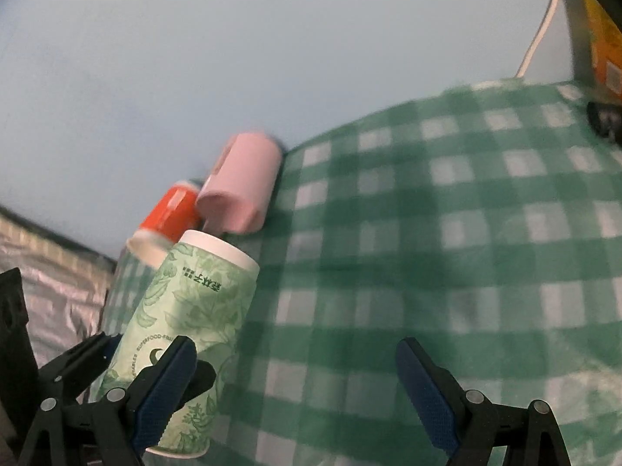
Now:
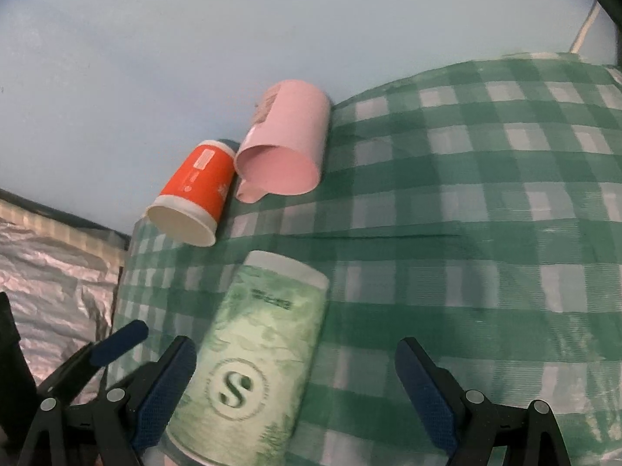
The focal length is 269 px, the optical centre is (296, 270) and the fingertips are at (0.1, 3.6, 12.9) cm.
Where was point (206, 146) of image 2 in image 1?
[178, 187]
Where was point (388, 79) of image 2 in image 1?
[334, 125]
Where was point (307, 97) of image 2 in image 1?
[256, 148]
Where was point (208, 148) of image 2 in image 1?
[180, 189]
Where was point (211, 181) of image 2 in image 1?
[182, 218]
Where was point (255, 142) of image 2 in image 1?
[210, 189]
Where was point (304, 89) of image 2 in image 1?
[254, 142]
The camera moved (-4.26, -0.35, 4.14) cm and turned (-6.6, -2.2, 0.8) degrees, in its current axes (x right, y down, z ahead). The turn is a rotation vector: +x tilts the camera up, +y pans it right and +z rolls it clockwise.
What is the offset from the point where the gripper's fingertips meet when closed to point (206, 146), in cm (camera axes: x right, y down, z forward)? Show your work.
In image 1: (178, 187)
Lens distortion: too large to triangulate
Estimated depth ≈ 28.0 cm
Right of the camera ≈ -10.6 cm
Down from the camera ≈ -14.6 cm
From the fingertips = (right, down, depth) - fingertips = (-10.6, -14.6, 28.0) - (0.1, 3.6, 12.9) = (-10.7, -18.2, 15.1) cm
Between the fingers? no
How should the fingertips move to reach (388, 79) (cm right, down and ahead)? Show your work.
In image 1: (334, 125)
Lens distortion: too large to triangulate
Estimated depth ≈ 21.1 cm
Right of the camera ≈ 9.4 cm
Down from the camera ≈ -19.5 cm
From the fingertips = (right, down, depth) - fingertips = (9.4, -19.5, 21.1) - (0.1, 3.6, 12.9) = (9.3, -23.1, 8.2) cm
Between the fingers? no
